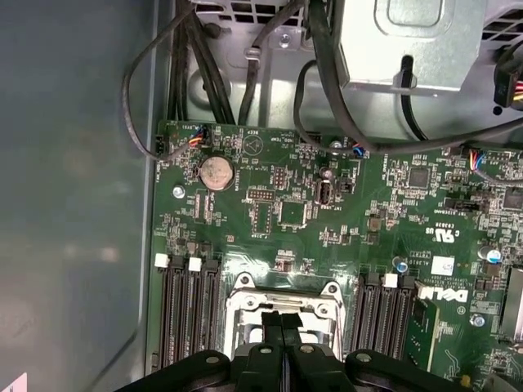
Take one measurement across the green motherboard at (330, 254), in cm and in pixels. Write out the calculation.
Real size ~ 23.0 cm
Opposite edges: (151, 245), (517, 264)
Size in the image = sqrt((517 - 151)**2 + (264 - 245)**2) = 366 px
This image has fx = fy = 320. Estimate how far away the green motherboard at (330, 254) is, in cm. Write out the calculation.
Distance from the camera = focal length * real size / size in the image = 320 * 23.0 / 366 = 20.1 cm
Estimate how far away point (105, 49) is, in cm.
14.0
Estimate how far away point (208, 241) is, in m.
0.206
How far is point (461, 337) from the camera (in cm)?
20.4
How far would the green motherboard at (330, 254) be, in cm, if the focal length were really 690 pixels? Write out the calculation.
Distance from the camera = focal length * real size / size in the image = 690 * 23.0 / 366 = 43.4 cm
